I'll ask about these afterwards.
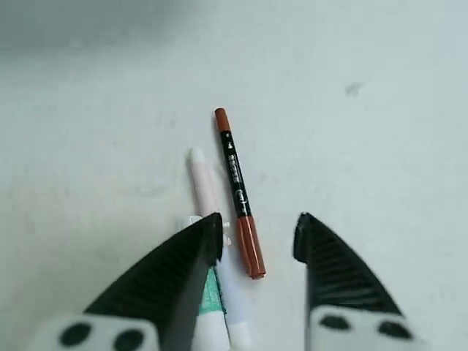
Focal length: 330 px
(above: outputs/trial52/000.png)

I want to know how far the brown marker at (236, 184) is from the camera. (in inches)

11.0 inches.

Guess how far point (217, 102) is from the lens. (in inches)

I'd estimate 13.9 inches.

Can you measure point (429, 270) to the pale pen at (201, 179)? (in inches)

Roughly 8.1 inches in a straight line.

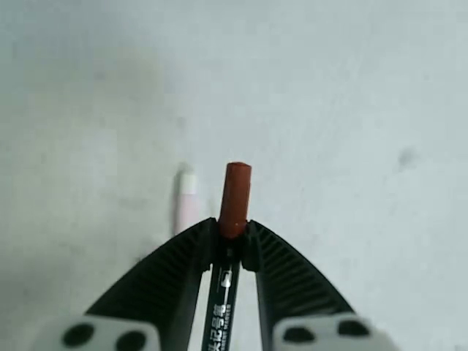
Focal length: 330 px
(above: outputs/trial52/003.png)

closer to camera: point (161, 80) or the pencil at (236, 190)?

The pencil at (236, 190).

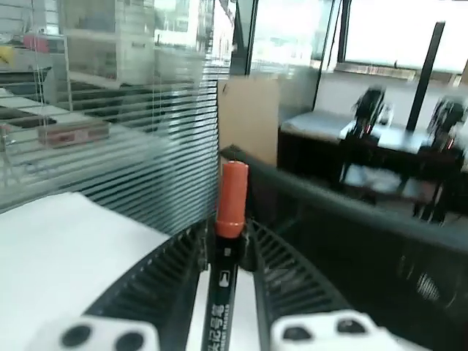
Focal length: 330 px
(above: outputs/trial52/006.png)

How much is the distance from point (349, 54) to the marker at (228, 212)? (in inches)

They're about 102.0 inches apart.

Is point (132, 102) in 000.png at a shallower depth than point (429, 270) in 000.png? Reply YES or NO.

NO

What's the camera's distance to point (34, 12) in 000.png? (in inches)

Maybe 15.7 inches.

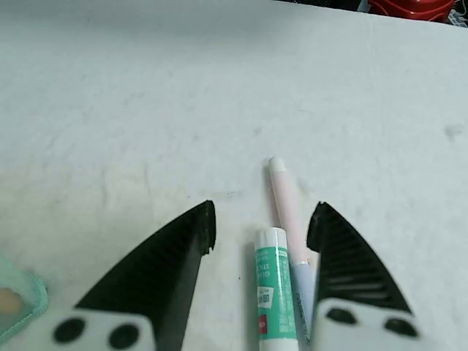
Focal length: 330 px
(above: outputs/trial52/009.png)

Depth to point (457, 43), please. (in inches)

Roughly 18.7 inches.

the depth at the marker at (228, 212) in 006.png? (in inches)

Estimated at 5.4 inches.

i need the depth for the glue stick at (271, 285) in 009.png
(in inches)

Approximately 9.3 inches.

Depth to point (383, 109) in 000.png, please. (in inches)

It's about 14.4 inches away.

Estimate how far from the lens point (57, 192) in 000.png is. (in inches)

11.4 inches from the camera.

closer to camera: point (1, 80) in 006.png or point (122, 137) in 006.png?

The closer one is point (1, 80) in 006.png.

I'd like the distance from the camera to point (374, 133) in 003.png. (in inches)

Roughly 11.5 inches from the viewpoint.

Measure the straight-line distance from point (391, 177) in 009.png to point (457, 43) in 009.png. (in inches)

Just about 11.7 inches.

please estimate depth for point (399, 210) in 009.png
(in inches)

Depth: 11.9 inches.

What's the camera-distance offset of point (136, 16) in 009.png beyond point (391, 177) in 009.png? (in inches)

4.5 inches, approximately.

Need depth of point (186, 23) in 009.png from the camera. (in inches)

The camera is 17.4 inches from point (186, 23) in 009.png.

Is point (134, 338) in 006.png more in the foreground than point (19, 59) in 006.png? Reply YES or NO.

YES

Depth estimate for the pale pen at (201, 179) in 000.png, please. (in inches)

Close to 11.5 inches.

